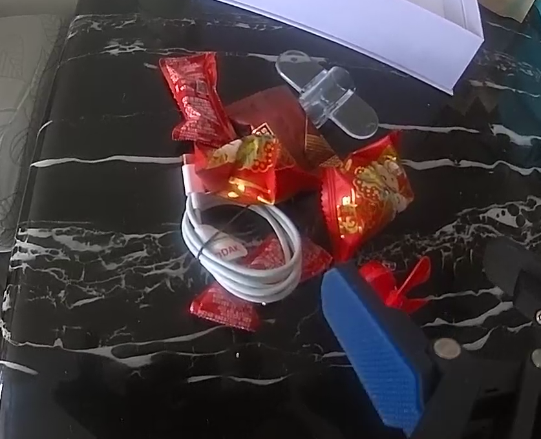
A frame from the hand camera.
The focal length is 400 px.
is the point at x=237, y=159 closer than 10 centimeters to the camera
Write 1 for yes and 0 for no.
0
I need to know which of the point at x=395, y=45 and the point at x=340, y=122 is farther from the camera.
point at x=395, y=45
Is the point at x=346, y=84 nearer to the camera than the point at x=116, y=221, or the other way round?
point at x=116, y=221
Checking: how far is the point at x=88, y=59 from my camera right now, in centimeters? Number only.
22.7
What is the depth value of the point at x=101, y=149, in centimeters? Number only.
20.4
